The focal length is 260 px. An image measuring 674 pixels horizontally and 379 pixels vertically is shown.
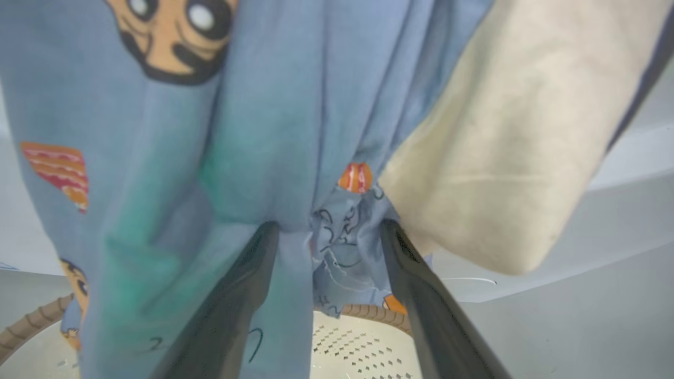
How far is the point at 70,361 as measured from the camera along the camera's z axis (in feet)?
0.517

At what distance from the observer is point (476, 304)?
0.358 meters

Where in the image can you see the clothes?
(253, 106)

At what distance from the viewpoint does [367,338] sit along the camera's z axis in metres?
0.210

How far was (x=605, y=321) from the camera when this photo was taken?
405 mm
